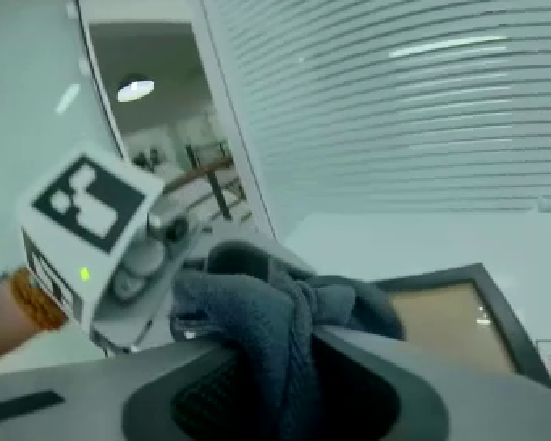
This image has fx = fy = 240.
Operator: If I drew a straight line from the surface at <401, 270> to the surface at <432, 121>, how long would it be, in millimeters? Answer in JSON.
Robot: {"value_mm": 305}
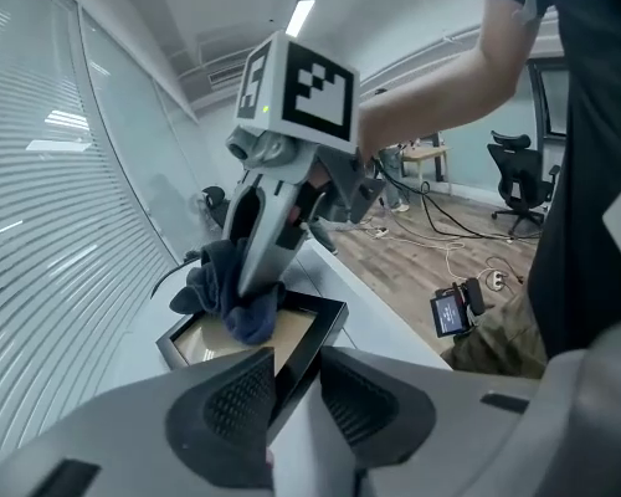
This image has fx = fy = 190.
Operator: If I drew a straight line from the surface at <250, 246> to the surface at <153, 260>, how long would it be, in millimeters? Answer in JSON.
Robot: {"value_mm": 682}
